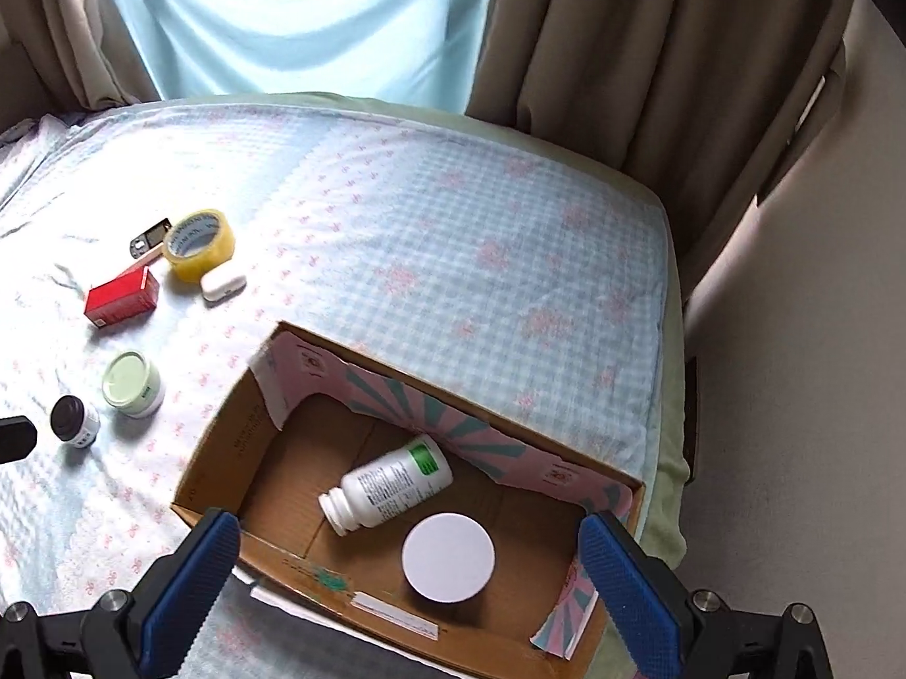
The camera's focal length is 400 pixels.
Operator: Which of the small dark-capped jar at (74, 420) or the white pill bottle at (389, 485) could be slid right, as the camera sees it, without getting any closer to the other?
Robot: the white pill bottle
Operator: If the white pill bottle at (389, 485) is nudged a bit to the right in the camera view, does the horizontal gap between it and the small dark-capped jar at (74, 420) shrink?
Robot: no
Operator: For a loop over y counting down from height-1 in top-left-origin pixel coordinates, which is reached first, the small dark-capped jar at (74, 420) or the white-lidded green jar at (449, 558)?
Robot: the white-lidded green jar
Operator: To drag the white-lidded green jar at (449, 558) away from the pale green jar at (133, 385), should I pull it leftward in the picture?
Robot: no
